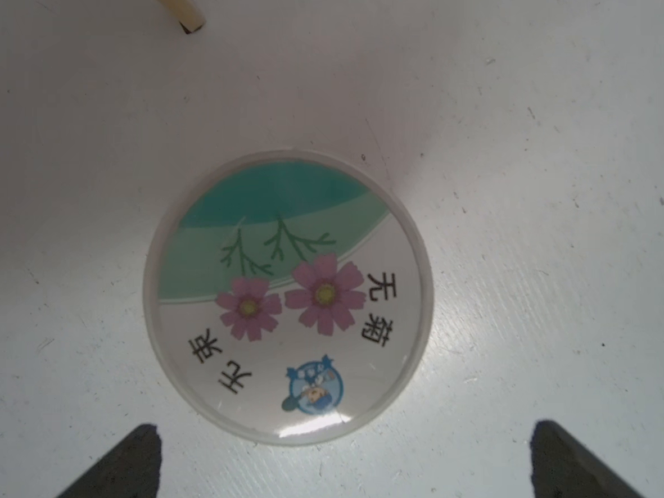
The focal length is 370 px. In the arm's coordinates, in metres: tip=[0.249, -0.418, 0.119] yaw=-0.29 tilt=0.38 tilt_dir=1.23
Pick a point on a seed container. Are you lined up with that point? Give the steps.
Seed container: at (290, 300)
Where the gripper would land: (328, 409)
Gap right in the picture ≈ -0.010 m
Gap up in the picture ≈ 0.028 m
Picture right, in the arm's axes = (cos(yaw), sin(yaw)) = (cos(-0.29), sin(-0.29)) = (0.958, -0.286)
Picture up, in the arm's axes = (-sin(yaw), cos(yaw)) = (0.286, 0.958)
Move = gap right · picture right + gap up · picture up = -0.010 · (0.958, -0.286) + 0.028 · (0.286, 0.958) = (-0.002, 0.030) m
Goal = tip + move = (0.249, -0.418) + (-0.002, 0.030) = (0.247, -0.388) m
Distance to move = √((-0.002)² + 0.030²) = 0.030 m
Lined up (within 0.02 m)? 0.030 ≥ 0.02, so no
